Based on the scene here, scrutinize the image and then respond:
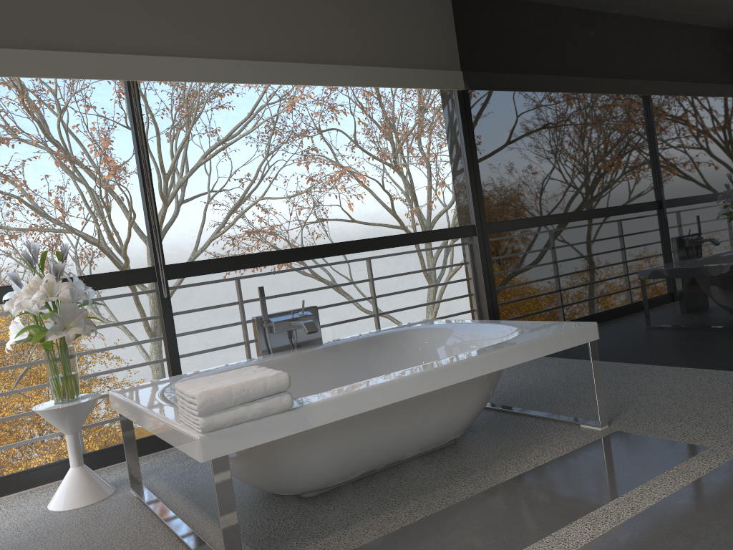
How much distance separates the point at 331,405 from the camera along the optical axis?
7.22ft

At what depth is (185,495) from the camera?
9.58ft

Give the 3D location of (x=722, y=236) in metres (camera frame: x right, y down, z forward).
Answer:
(2.03, -0.18, 3.62)

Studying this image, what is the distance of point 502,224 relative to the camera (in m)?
5.02

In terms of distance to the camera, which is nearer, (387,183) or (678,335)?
(678,335)

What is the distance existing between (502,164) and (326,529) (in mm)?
3375

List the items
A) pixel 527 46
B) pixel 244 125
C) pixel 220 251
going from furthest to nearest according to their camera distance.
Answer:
1. pixel 244 125
2. pixel 220 251
3. pixel 527 46

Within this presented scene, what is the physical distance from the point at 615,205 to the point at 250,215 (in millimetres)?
3130

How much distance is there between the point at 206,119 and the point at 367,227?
6.07 feet

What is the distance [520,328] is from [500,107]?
2.32 metres

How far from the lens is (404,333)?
148 inches

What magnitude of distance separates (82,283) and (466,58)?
3.46 metres

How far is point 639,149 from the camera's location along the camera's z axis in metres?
3.97

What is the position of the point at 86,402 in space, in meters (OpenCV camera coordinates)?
(-1.32, 0.63, 3.00)

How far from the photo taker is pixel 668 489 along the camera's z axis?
2254 mm

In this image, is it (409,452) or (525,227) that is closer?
(409,452)

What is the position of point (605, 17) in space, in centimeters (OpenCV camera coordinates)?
(153, -160, 404)

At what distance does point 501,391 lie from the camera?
399cm

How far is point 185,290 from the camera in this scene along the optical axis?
5.30m

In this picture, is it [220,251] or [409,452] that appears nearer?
[409,452]

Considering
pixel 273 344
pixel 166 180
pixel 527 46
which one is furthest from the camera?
pixel 166 180

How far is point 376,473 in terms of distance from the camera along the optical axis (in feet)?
9.32

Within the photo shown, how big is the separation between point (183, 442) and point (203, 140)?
13.4ft
